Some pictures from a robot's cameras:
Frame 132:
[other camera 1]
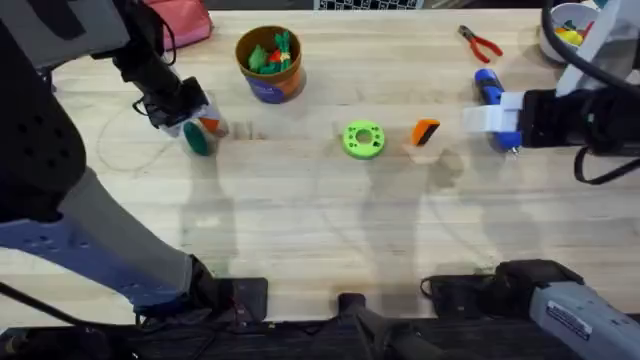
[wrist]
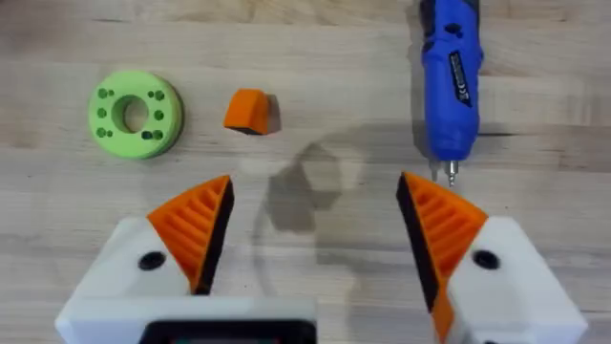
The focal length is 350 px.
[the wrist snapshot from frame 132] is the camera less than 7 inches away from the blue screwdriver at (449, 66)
no
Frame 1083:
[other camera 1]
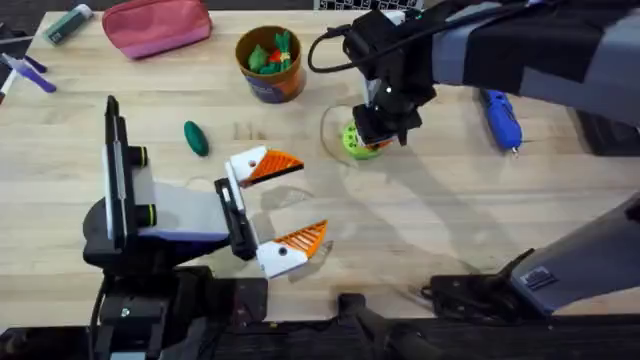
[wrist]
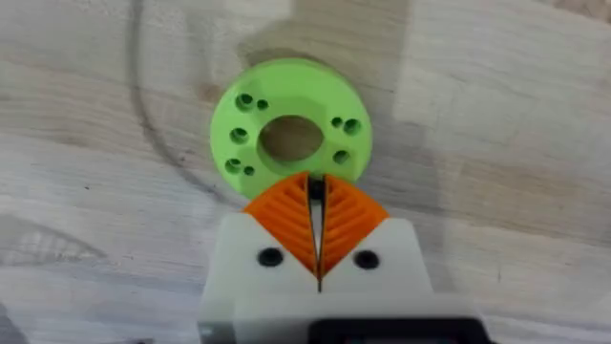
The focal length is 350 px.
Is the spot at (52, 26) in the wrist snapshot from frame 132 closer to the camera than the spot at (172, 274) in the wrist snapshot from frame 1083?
no
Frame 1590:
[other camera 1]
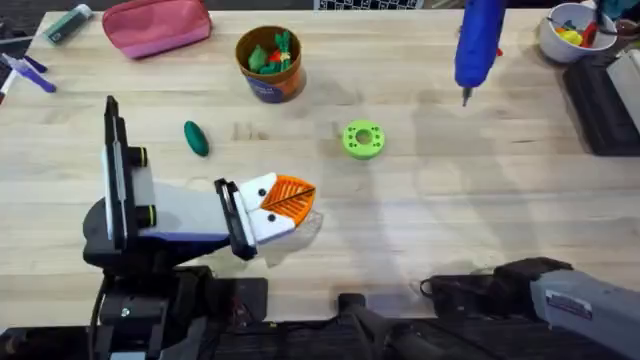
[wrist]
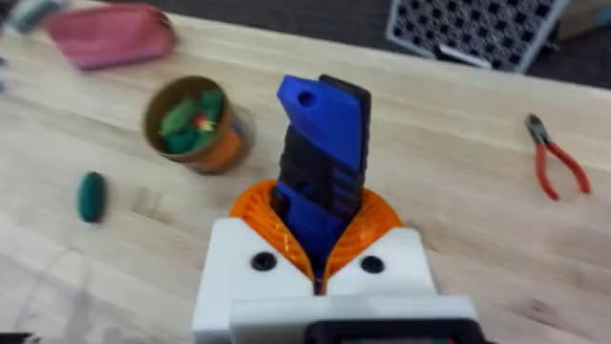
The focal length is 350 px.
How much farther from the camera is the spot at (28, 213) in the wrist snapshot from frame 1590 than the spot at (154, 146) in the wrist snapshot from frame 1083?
16.0 inches
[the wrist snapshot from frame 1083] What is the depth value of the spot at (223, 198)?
9.1 inches
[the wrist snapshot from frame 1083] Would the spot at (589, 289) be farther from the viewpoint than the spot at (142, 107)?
yes
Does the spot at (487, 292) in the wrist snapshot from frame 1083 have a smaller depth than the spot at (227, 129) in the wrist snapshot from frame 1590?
yes
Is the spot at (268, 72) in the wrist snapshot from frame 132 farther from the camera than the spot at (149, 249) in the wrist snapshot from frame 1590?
no
